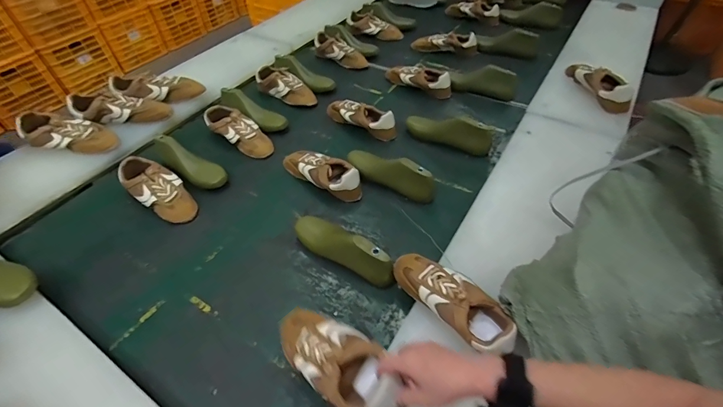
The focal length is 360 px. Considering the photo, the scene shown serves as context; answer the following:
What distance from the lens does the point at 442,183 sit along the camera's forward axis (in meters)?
0.87

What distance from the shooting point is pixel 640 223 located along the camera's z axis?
1.652 ft

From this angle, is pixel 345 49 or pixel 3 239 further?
pixel 345 49

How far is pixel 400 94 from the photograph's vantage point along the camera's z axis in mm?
1146

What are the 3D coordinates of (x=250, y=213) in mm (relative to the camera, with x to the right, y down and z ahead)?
(-259, 23, 829)

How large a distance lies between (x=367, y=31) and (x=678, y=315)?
1298 mm

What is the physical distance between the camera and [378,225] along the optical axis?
31.34 inches

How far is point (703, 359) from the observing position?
15.49 inches

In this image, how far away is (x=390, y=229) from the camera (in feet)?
2.58

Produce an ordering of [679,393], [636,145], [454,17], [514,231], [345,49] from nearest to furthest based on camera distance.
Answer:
[679,393] → [636,145] → [514,231] → [345,49] → [454,17]

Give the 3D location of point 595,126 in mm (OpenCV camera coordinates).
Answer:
(618, -203, 942)

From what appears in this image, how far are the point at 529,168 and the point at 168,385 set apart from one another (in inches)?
33.41

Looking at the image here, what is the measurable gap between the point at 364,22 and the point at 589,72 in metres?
0.81

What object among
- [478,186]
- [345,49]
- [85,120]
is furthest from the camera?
[345,49]

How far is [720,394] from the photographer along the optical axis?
296mm

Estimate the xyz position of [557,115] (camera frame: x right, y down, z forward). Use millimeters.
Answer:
(527, -237, 958)

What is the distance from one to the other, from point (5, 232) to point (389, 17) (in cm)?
134.5

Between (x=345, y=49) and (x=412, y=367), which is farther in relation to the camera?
(x=345, y=49)

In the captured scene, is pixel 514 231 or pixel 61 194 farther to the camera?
pixel 61 194

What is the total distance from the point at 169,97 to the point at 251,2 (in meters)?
1.22

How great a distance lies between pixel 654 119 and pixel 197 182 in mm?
907

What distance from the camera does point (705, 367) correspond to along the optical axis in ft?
1.28

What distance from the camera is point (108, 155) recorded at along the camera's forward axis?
907mm
